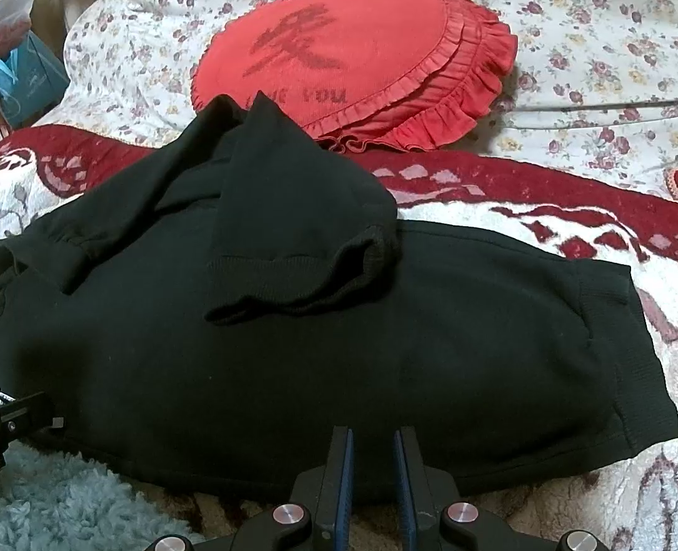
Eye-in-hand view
### From this vantage point, how far off is the red ruffled cushion at (357, 61)? No need to be exact. (Use 'NOT_FOUND' if it's out of view.)
37 centimeters

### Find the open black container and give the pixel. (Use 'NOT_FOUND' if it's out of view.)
NOT_FOUND

### What's the 3D distance pixel (334, 54) to pixel (214, 190)? No need to be exact.
21 centimeters

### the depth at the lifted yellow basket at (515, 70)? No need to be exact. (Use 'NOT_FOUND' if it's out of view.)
NOT_FOUND

